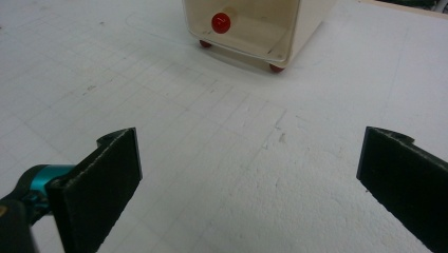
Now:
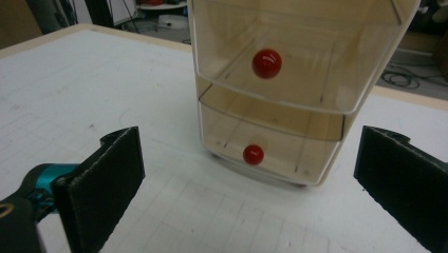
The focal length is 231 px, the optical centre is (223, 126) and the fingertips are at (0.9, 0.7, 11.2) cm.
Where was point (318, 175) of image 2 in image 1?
[285, 55]
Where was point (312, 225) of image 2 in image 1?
[274, 99]
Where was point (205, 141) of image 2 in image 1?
[191, 28]
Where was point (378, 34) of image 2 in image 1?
out of view
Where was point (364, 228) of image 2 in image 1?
[323, 105]
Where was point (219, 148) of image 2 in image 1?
[204, 35]
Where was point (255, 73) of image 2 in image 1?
out of view
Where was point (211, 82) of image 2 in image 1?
out of view
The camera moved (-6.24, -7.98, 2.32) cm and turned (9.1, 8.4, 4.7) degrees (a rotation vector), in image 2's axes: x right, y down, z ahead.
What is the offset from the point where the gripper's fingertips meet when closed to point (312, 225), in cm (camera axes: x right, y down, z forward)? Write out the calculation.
Same point in image 1: (274, 99)
Lens distortion: small
Corrected for the turn = (274, 99) rotated by (-9.1, -8.4, -4.7) degrees = (238, 133)
Parallax in y = 133 - 225 = -92 px
Pixels from centre = 133 - 126 = 7 px
Depth = (focal length × move down - pixels from centre × move ahead) / parallax = (231 × (-7.98) - 7 × 2.32) / (-92) = (-1843.38 - 16.24) / (-92) = -1859.62 / (-92) = 20.2 cm
Right of the camera = (x - centre x) × depth / focal length = (312 - 223) × 20.2 / 231 = 7.8 cm
Down from the camera = (y - centre y) × depth / focal length = (225 - 126) × 20.2 / 231 = 8.7 cm
From the fingertips = (right, down, depth) - fingertips = (7.8, 8.7, 20.2) - (0.9, 0.7, 11.2) = (6.9, 8.0, 9.0) cm
Between the fingers? no
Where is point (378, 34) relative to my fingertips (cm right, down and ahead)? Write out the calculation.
Same point in image 1: out of view, so can't triangulate
Depth by eye ≈ 12.3 cm
Right of the camera ≈ 8.4 cm
Down from the camera ≈ -5.0 cm
From the fingertips = (right, down, depth) - fingertips = (8.4, -5.0, 12.3) - (0.9, 0.7, 11.2) = (7.5, -5.7, 1.1) cm
Between the fingers? no
